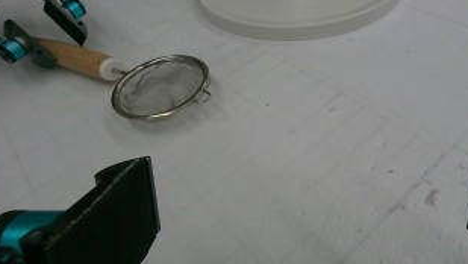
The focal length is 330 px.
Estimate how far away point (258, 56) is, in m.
0.264
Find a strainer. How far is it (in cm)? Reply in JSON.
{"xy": [159, 87], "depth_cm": 25.1}
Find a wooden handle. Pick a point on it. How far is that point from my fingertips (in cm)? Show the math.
Where the fingertips would meet: pixel (302, 173), depth: about 11.2 cm
Wooden handle: pixel (87, 61), depth: about 25.7 cm
Ahead = object depth - fingertip depth = 25.7 - 11.2 = 14.5 cm
Right of the fingertips: about -15.8 cm
Down from the fingertips: about -7.9 cm
Straight-line distance = sqrt(ahead^2 + right^2 + down^2) = sqrt(14.5^2 + (-15.8)^2 + (-7.9)^2) = 22.9 cm
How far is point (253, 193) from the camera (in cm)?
18.1
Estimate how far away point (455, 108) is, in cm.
20.6
